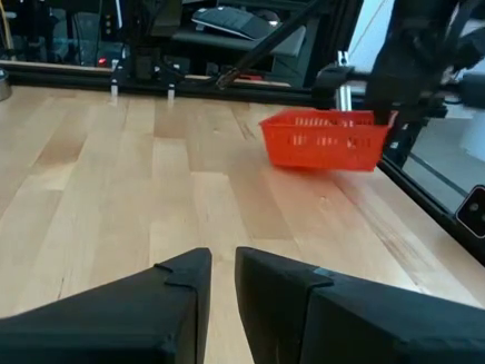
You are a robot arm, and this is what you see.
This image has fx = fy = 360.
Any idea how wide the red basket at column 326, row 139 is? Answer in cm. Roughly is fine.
Approximately 8 cm.

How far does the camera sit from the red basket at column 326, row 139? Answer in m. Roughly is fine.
Approximately 0.44 m.

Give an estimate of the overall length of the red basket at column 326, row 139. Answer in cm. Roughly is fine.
Approximately 14 cm.

